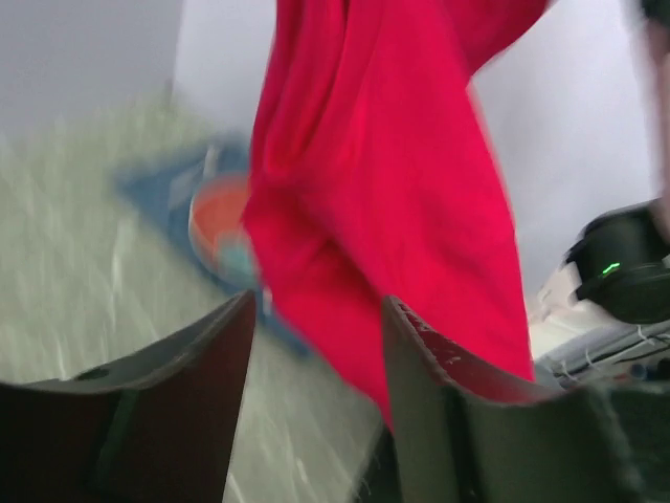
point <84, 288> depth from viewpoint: 57.5 centimeters
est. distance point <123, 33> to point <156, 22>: 7.2 centimeters
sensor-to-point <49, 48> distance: 57.6 centimeters
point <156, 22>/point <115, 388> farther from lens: point <156, 22>
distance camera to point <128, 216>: 68.2 centimeters
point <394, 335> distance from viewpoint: 12.5 centimeters
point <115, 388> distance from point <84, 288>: 60.4 centimeters
